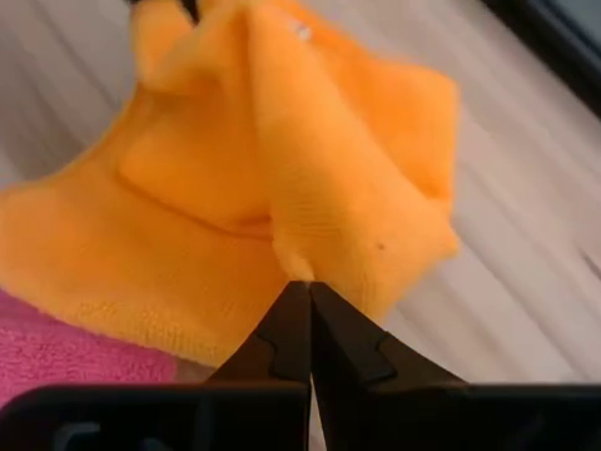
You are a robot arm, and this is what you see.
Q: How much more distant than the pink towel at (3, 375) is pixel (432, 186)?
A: 6.1 cm.
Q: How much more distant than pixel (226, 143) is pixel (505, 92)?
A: 9.8 cm.
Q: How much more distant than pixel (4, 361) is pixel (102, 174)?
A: 2.5 cm.
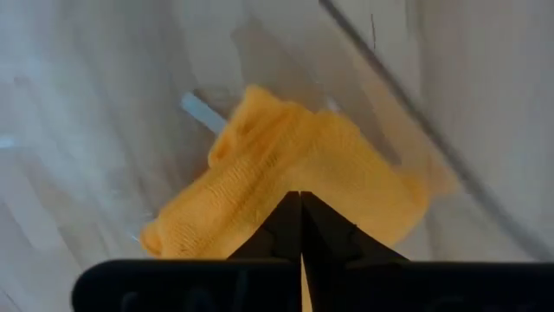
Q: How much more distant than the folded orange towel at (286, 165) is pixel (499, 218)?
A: 4.9 cm.
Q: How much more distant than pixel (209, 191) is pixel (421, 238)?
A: 5.3 cm.
